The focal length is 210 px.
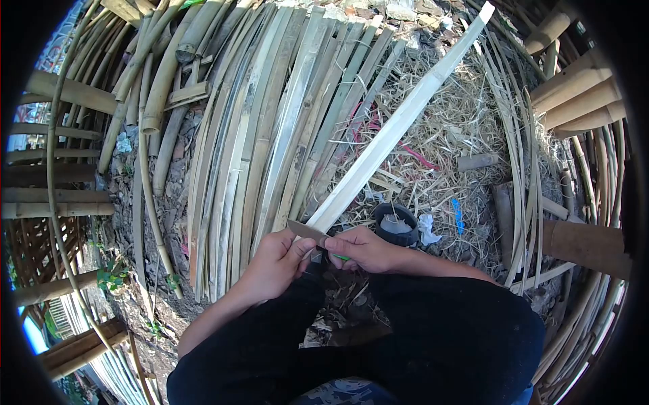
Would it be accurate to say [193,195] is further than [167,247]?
No

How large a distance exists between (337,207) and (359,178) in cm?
4.8

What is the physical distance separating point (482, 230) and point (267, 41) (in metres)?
0.822

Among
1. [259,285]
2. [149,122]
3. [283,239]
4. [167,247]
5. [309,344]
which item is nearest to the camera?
[259,285]

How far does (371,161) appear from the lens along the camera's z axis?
10.55 inches

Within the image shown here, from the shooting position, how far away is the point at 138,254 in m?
0.647

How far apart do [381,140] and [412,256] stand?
17.6 cm

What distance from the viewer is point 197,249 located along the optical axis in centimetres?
52.5

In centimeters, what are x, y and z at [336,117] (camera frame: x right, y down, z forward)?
(3.8, -22.3, 48.0)

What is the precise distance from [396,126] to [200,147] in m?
0.512

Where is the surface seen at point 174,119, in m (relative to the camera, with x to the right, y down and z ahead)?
(-0.502, -0.300, 0.534)

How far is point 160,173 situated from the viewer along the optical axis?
55.2 cm

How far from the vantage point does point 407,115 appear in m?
0.256

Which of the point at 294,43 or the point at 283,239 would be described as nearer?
the point at 283,239

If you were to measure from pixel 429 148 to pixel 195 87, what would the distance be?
662 millimetres

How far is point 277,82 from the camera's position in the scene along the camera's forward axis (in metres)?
0.461

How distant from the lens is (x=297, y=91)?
45.0cm

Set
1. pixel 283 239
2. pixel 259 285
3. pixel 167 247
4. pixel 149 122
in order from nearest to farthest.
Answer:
1. pixel 259 285
2. pixel 283 239
3. pixel 149 122
4. pixel 167 247

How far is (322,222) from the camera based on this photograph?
0.282m

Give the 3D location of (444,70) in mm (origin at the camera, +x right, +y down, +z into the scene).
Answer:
(201, -224, 239)

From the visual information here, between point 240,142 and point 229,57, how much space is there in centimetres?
29.3

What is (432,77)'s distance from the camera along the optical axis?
0.792 feet

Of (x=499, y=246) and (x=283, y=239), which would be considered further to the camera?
(x=499, y=246)
